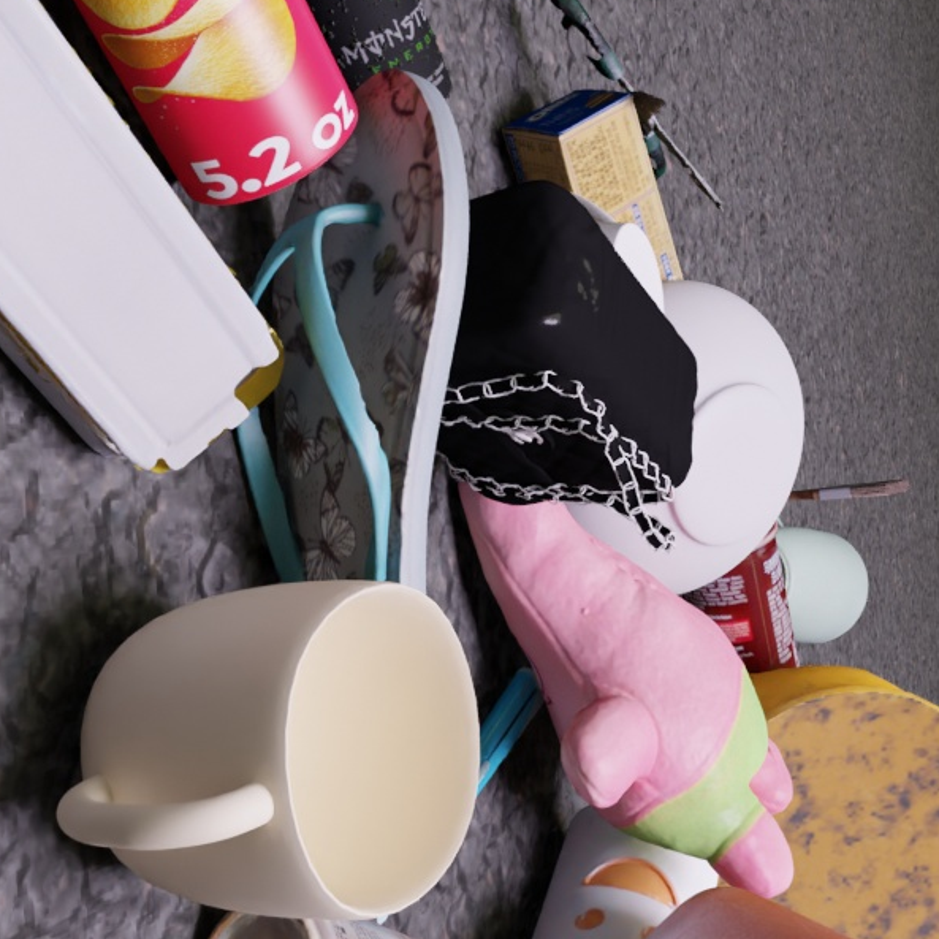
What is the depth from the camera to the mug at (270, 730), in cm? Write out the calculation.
Edge pixels: (57, 804), (475, 802)
True span across the line of sight: about 12.5 cm
Span in the image = sqrt((475 - 57)^2 + (804 - 802)^2) = 418 px
Focal length: about 1450 px
Distance from the camera = focal length * true span / span in the image = 1450 * 12.5 / 418 = 43.4 cm
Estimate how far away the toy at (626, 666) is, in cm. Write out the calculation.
Edge pixels: (460, 485), (784, 890)
True span across the line of sight: about 24.6 cm
Span in the image = sqrt((784 - 460)^2 + (890 - 485)^2) = 519 px
Distance from the camera = focal length * true span / span in the image = 1450 * 24.6 / 519 = 68.7 cm
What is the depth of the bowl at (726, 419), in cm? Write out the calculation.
Edge pixels: (760, 313), (645, 571)
True span across the line of sight: about 15.1 cm
Span in the image = sqrt((760 - 645)^2 + (571 - 313)^2) = 282 px
Distance from the camera = focal length * true span / span in the image = 1450 * 15.1 / 282 = 77.6 cm
